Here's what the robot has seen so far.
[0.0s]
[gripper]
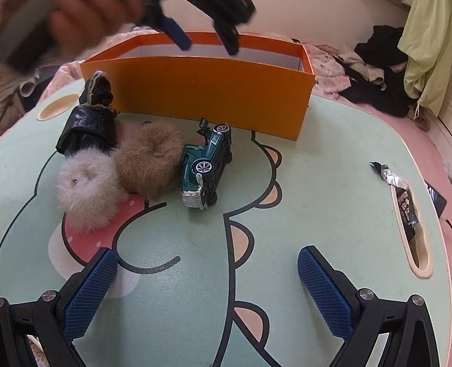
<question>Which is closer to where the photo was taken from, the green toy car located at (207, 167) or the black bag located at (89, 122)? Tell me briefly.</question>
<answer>the green toy car</answer>
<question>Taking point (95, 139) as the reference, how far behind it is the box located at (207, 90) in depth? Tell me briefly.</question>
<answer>Something like 1.2 in.</answer>
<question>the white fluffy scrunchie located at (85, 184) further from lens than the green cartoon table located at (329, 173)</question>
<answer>No.</answer>
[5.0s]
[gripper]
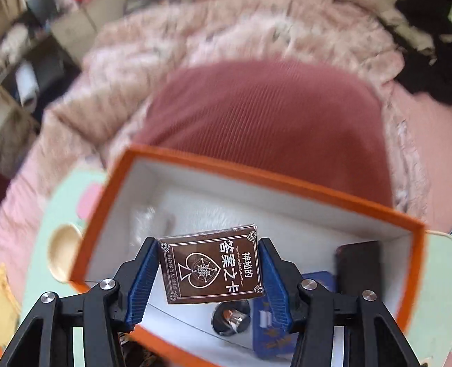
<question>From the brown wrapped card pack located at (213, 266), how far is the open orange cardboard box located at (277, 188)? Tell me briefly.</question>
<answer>~2.8 in</answer>
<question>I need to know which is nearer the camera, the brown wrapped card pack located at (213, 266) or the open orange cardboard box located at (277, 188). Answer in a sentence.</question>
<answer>The closer one is the brown wrapped card pack.</answer>
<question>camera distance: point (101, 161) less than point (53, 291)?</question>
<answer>No.</answer>
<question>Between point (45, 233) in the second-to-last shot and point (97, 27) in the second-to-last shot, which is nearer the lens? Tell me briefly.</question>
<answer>Point (97, 27) in the second-to-last shot, it seems.</answer>
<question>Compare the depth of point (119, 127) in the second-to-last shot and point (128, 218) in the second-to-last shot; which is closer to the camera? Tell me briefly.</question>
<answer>Looks like point (128, 218) in the second-to-last shot.</answer>
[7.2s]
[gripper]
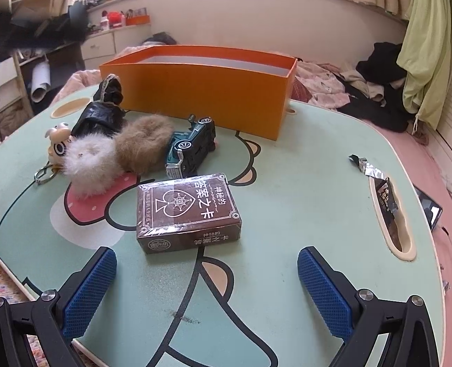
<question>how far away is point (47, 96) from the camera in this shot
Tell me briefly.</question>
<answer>43.9 in.</answer>
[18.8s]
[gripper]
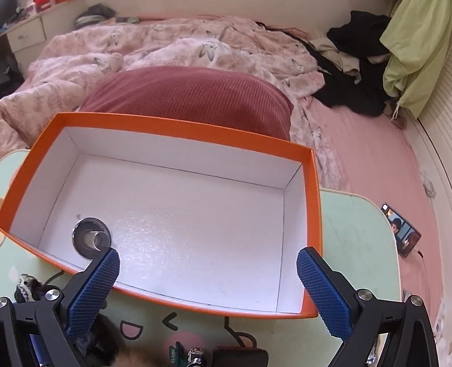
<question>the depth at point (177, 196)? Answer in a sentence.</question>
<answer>It's roughly 7.7 in from the lens.</answer>
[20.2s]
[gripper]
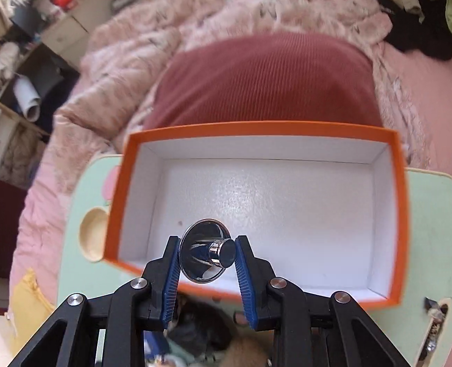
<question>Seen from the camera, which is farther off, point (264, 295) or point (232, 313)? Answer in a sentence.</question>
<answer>Point (232, 313) is farther.</answer>
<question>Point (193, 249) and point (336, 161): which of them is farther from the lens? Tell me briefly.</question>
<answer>Looks like point (336, 161).</answer>
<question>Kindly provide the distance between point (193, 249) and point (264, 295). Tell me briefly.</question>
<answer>~1.9 in</answer>
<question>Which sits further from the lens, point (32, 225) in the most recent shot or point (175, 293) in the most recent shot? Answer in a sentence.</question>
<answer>Point (32, 225) in the most recent shot is deeper.</answer>
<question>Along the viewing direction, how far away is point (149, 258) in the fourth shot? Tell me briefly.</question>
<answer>Around 6.4 in.</answer>
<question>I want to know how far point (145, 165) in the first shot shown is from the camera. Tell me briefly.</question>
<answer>4.8 in.</answer>
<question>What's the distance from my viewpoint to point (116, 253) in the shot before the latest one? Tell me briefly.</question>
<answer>4.0 in, roughly.</answer>
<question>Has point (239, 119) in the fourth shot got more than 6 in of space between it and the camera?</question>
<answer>Yes.</answer>
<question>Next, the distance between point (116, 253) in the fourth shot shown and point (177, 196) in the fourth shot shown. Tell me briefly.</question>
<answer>Roughly 3.9 in in a straight line.</answer>
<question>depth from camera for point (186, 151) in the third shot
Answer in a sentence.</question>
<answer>I'd say 5.5 in.</answer>
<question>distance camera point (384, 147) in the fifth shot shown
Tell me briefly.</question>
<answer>Somewhere near 5.6 in.</answer>
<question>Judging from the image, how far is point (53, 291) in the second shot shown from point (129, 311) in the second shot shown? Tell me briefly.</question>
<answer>Best guess: 9.8 in.</answer>
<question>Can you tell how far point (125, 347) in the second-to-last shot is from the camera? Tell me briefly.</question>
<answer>Approximately 4.6 in.</answer>
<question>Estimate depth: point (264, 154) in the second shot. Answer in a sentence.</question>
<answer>That's 7.2 in.</answer>
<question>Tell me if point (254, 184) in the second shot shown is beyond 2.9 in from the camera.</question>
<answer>Yes.</answer>
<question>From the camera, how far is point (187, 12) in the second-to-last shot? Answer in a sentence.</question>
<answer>That's 36.2 in.</answer>
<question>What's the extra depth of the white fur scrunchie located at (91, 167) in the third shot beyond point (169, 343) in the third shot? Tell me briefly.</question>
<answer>1.9 in, approximately.</answer>
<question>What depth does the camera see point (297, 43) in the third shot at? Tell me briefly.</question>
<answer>Somewhere near 43.5 in.</answer>
